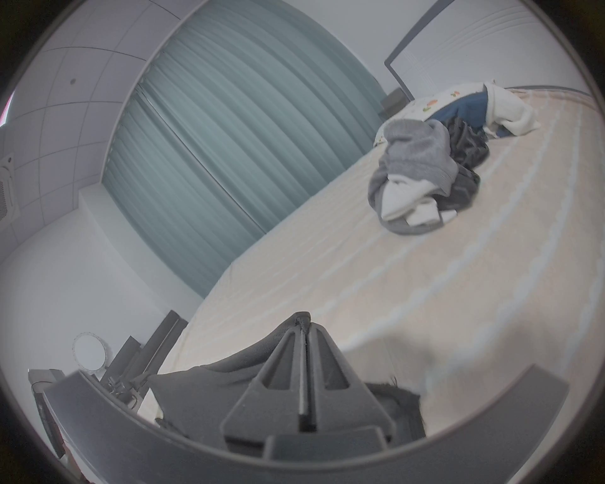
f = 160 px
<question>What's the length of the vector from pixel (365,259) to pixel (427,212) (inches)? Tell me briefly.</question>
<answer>Estimated: 4.8 inches.</answer>
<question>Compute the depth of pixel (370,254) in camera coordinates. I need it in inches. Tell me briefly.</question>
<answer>Pixel (370,254) sits about 10.6 inches away.</answer>
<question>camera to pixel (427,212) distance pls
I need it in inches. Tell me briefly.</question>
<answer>Looks like 7.6 inches.</answer>
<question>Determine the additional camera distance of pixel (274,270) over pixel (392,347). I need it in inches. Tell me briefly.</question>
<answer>That's about 15.6 inches.</answer>
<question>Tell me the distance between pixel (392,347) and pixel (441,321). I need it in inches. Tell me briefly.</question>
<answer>About 2.2 inches.</answer>
